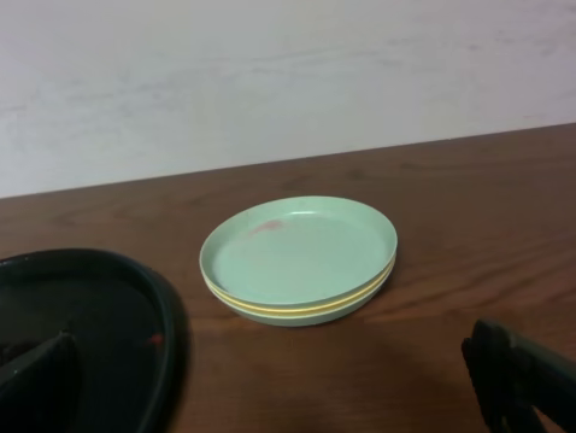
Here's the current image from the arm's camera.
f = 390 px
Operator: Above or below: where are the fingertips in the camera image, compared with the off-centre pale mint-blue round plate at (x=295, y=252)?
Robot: below
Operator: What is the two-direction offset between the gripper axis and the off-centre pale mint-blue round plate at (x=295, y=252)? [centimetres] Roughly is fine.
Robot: right: 3cm, down: 13cm
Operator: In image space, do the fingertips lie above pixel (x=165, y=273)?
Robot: no
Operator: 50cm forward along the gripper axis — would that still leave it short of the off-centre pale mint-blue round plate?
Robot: no
